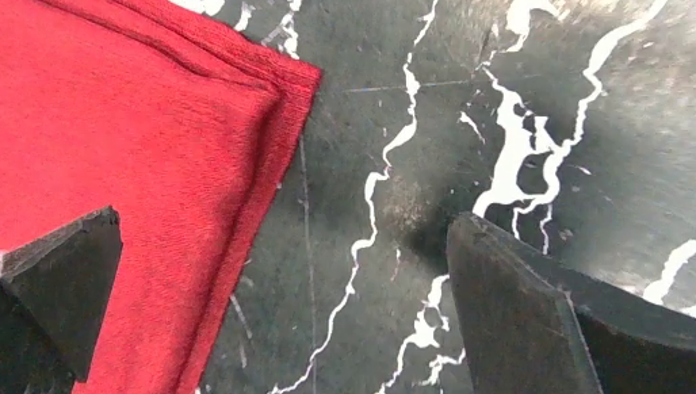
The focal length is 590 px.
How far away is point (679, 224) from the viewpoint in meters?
0.173

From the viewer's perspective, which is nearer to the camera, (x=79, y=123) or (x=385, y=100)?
(x=385, y=100)

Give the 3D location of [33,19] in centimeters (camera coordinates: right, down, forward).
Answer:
(-12.5, -7.0, 21.9)

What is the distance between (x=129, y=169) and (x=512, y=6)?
147 millimetres

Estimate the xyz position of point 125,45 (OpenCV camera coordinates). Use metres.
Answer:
(-0.082, -0.056, 0.207)

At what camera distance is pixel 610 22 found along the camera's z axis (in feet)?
0.546

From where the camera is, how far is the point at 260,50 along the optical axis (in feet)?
0.648

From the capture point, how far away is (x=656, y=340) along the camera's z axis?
0.067 meters

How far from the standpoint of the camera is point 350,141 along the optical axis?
0.650 ft

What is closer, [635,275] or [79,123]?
[635,275]

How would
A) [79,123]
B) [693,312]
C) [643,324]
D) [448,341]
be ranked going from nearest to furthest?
[643,324] → [693,312] → [448,341] → [79,123]

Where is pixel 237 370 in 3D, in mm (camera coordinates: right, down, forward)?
(-44, 68, 233)

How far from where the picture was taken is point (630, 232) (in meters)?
0.177

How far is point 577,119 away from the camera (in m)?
0.175

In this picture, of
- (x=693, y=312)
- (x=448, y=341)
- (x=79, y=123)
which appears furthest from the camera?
(x=79, y=123)

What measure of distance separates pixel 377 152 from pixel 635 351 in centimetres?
13.3

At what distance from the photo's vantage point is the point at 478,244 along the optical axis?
125mm

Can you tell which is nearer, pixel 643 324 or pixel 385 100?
pixel 643 324

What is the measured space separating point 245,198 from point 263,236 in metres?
0.016

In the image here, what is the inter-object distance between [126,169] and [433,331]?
12.7cm

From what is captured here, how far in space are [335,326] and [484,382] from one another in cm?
9.6

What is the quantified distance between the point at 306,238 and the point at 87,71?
10.6cm

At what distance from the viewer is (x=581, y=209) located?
0.590ft
